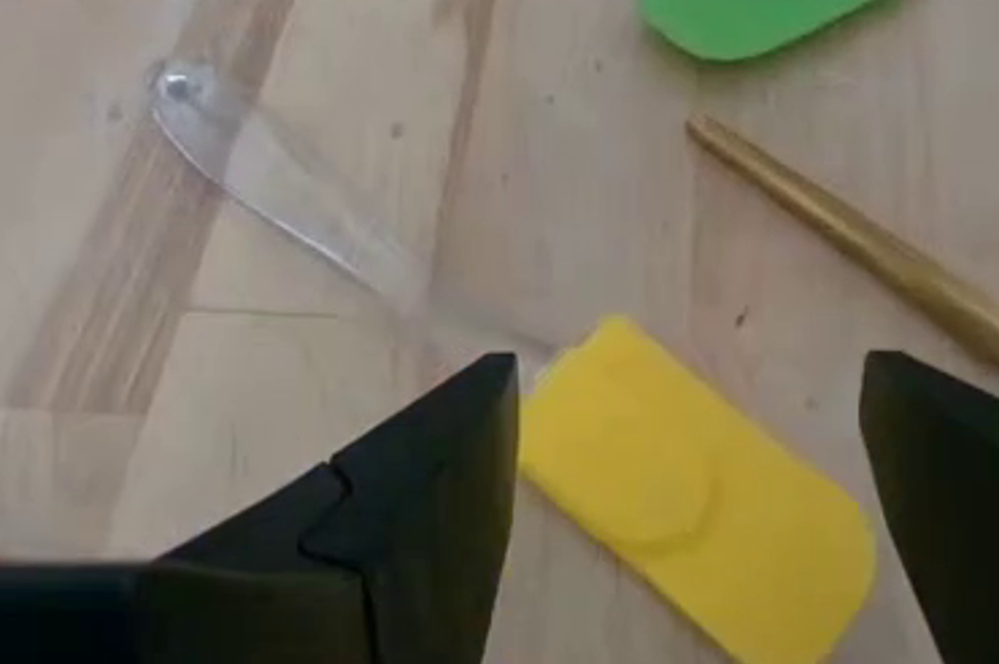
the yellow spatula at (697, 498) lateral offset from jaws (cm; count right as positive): +0.4
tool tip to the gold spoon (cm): 6.7
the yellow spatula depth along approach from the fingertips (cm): 1.7
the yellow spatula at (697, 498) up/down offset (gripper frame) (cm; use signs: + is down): +2.9
